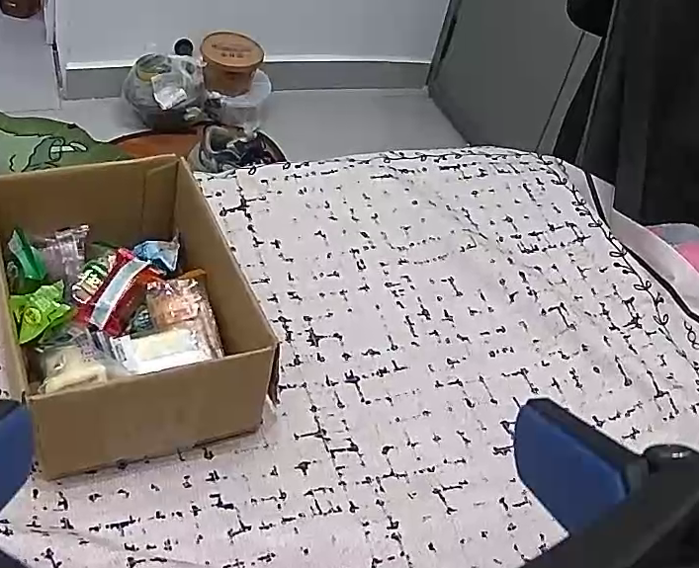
[request] quick q: the spot at pixel (687,261) farther from cam than the spot at pixel (427,95)?
(A) Yes
(B) No
[reply] (B)
[request] What's the 3D distance the spot at pixel (494,161) to the spot at pixel (495,374)?
(A) 0.18 meters
(B) 0.28 meters
[reply] (B)
[request] Could you estimate how far the spot at pixel (108,21) is from the camera?
(A) 0.77 meters
(B) 0.22 meters
(C) 0.41 meters
(D) 1.45 meters
[reply] (D)
[request] Looking at this photo, what's the depth of the spot at pixel (625,246)?
(A) 0.72 meters
(B) 0.39 meters
[reply] (A)
[request] What's the distance between the spot at pixel (687,261) and the spot at pixel (625,246)?
(A) 0.08 meters
(B) 0.12 meters
(C) 0.05 meters
(D) 0.03 meters
[reply] (A)
[request] What is the distance between the camera and the spot at pixel (422,355)?
(A) 0.27 meters
(B) 0.57 meters
[reply] (B)
